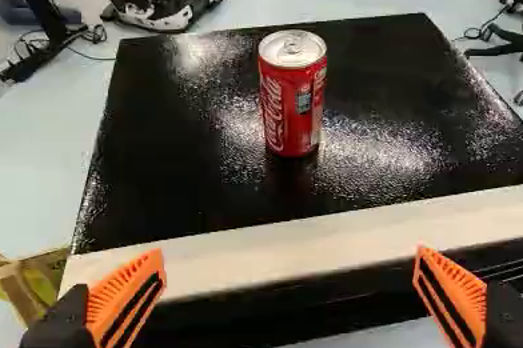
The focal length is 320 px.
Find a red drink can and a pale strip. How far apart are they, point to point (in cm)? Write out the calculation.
Red drink can: at (294, 94), depth ≈ 26.2 cm
Pale strip: at (340, 240), depth ≈ 26.9 cm
Difference across the image ≈ 12.8 cm
Depth difference = 26.9 − 26.2 = 0.7 cm
Straight-line distance = √(difference across the image² + depth difference²) = √(12.8² + 0.7²) = 12.8 cm
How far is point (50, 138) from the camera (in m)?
1.449
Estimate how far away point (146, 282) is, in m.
0.161
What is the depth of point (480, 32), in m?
2.007
